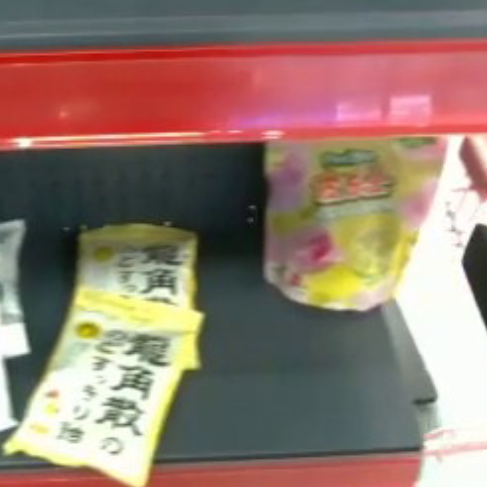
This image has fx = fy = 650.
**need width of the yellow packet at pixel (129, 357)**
0.123 meters.

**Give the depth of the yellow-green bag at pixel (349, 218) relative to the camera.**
0.638 meters.

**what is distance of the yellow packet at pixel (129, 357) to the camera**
0.630 meters.

